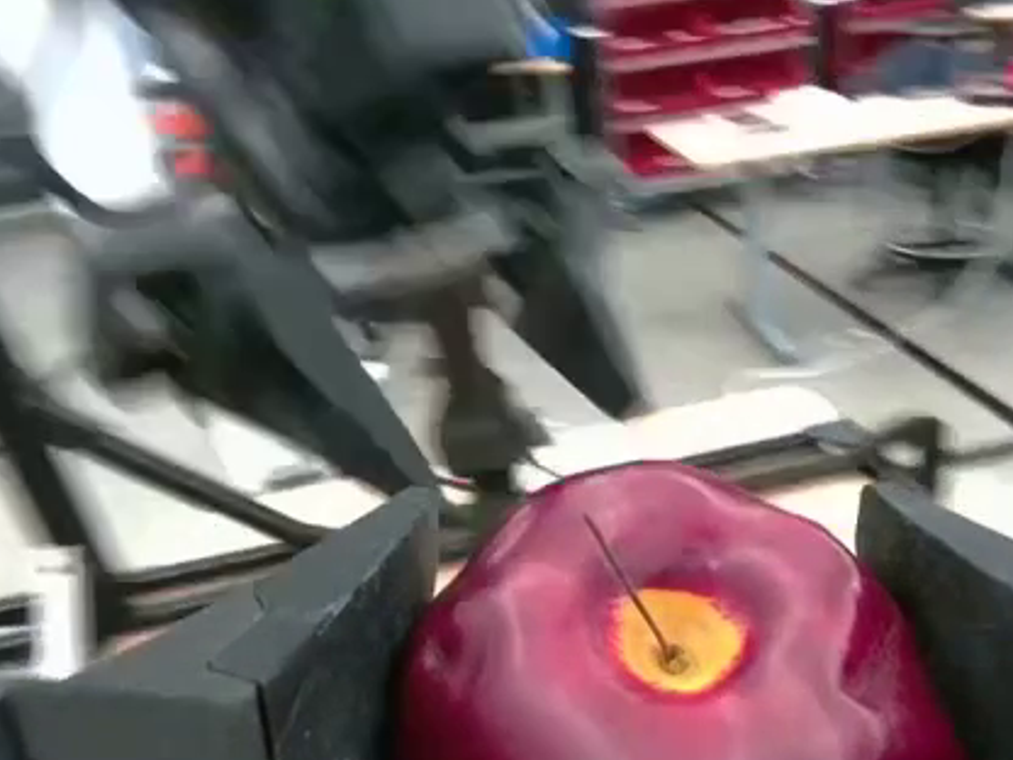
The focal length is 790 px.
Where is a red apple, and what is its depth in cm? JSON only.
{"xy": [561, 722], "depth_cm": 7.2}
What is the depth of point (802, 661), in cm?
7.6
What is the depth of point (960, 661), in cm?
8.1
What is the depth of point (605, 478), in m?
0.09
